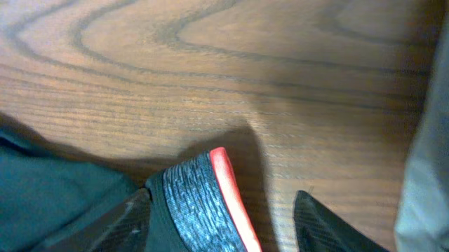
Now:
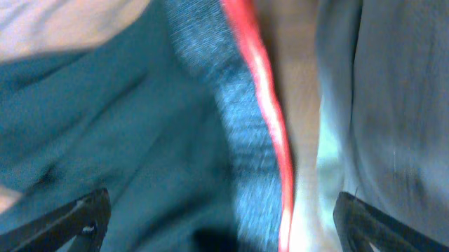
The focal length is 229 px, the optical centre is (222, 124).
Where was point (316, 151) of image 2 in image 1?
[396, 220]
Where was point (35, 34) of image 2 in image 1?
[79, 30]
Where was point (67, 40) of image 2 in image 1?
[116, 44]
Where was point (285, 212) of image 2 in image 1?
out of view
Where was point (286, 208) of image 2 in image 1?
out of view
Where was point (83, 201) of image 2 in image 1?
on the gripper
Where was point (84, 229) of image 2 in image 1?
on the gripper
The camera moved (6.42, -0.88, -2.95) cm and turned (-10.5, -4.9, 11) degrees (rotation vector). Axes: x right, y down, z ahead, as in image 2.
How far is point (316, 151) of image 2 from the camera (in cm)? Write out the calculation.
Same point in image 1: (396, 220)
Lens distortion: small
Corrected for the turn = (396, 220) rotated by (10.5, 4.9, -11) degrees = (432, 142)
Parallax in x = 432 − 316 = 116 px
Pixels from centre = 432 − 222 = 210 px
Depth = (focal length × move right − pixels from centre × move ahead) ÷ parallax = (229 × 6.42 − 210 × (-2.95)) ÷ 116 = (1470.18 − (-619.5)) ÷ 116 = 2089.68 ÷ 116 = 18.0 cm
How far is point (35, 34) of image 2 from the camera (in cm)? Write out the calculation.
Same point in image 1: (79, 30)
Lens distortion: small
Corrected for the turn = (79, 30) rotated by (10.5, 4.9, -11) degrees = (75, 13)
Parallax in x = 75 − 35 = 40 px
Pixels from centre = 75 − 222 = -147 px
Depth = (focal length × move right − pixels from centre × move ahead) ÷ parallax = (229 × 6.42 − (-147) × (-2.95)) ÷ 40 = (1470.18 − 433.65) ÷ 40 = 1036.53 ÷ 40 = 25.9 cm
